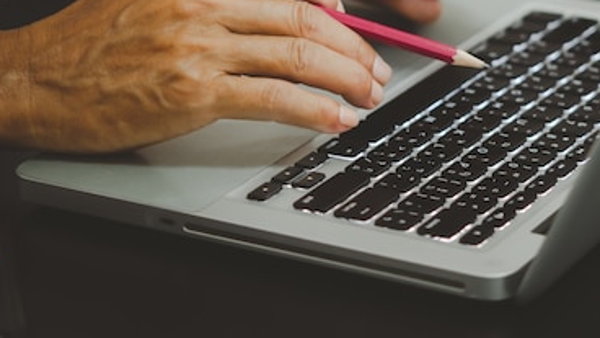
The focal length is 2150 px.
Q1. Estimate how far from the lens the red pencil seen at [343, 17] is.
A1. 93.8 centimeters

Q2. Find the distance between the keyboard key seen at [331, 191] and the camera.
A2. 86.7 centimeters

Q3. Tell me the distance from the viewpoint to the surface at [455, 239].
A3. 82.9 centimeters

